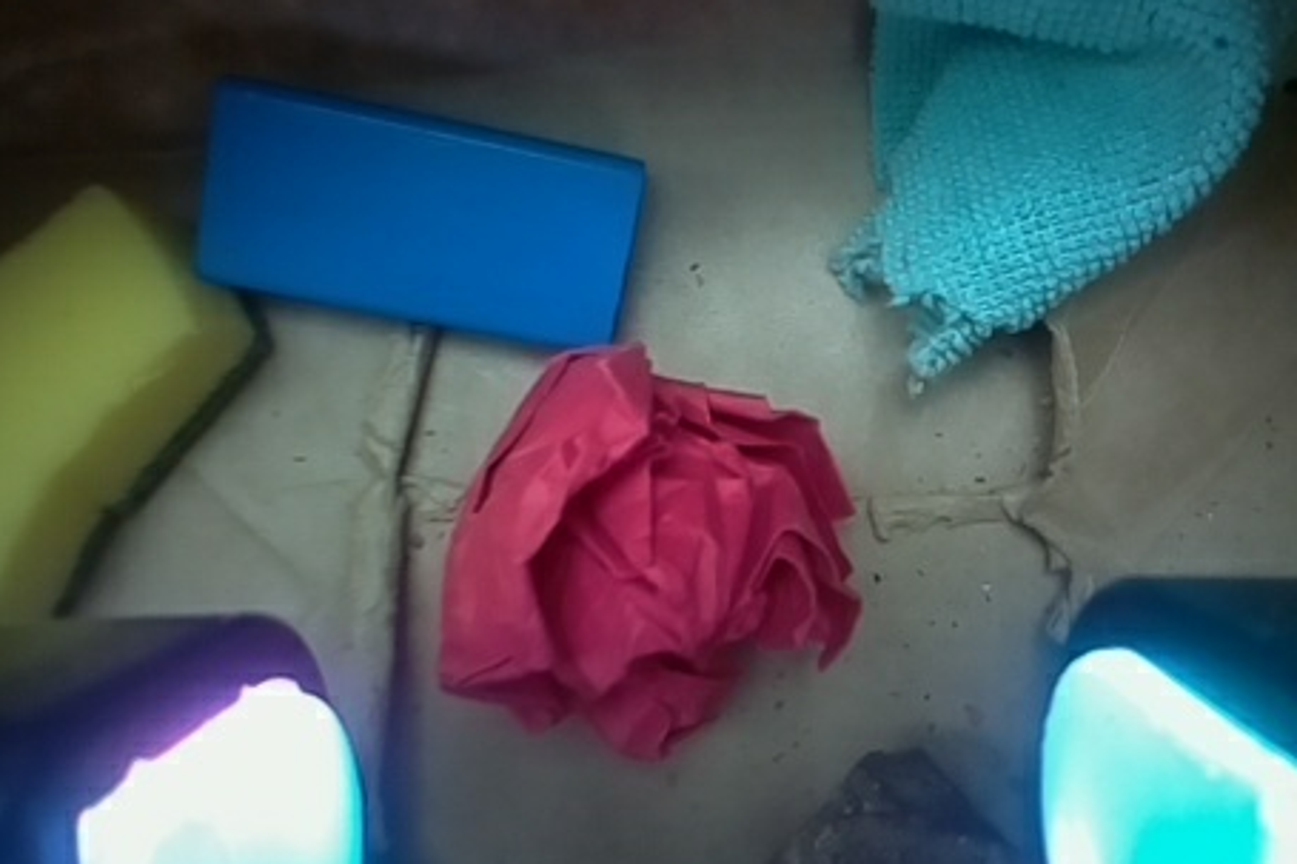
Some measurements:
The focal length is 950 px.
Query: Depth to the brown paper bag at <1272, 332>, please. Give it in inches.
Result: It's roughly 5.7 inches from the lens.
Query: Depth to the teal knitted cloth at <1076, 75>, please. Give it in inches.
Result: It's roughly 5.0 inches from the lens.
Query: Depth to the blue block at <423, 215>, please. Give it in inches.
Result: It's roughly 5.2 inches from the lens.
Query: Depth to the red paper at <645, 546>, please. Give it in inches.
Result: It's roughly 4.0 inches from the lens.
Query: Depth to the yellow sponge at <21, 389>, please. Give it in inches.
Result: It's roughly 4.9 inches from the lens.
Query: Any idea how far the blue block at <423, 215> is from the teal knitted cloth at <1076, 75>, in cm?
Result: Around 9.2 centimetres.
